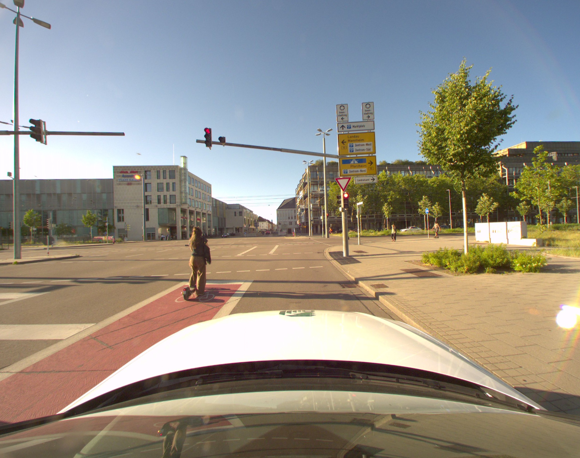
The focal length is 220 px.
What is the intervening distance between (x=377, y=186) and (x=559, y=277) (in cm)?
5850

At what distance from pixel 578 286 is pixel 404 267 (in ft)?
11.9

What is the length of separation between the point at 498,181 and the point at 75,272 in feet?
280

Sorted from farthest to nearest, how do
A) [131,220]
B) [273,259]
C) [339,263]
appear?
1. [131,220]
2. [273,259]
3. [339,263]

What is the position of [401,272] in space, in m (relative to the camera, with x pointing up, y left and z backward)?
(-1.37, -3.34, -6.75)

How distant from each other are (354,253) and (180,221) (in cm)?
6162

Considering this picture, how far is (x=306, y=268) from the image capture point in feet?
27.2

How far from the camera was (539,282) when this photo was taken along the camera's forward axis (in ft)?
15.8

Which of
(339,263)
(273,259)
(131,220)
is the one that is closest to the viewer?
(339,263)

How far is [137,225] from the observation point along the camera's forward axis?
199ft

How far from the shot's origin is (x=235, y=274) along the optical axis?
7341 mm

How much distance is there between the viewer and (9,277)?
747 centimetres

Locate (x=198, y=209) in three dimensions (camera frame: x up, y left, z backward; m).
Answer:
(6.11, 32.98, -75.15)

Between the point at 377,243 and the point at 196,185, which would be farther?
the point at 196,185

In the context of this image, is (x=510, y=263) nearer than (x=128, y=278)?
Yes

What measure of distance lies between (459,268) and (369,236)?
921 inches

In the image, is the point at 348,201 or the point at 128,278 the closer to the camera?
the point at 128,278

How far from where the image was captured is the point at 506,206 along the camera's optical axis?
64758 mm

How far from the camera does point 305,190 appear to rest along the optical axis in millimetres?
73537

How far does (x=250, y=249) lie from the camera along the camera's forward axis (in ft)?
53.7

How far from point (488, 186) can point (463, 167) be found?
74035mm

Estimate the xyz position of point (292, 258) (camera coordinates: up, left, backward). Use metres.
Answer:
(-1.54, 0.09, -10.96)

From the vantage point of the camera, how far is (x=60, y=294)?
5294 mm
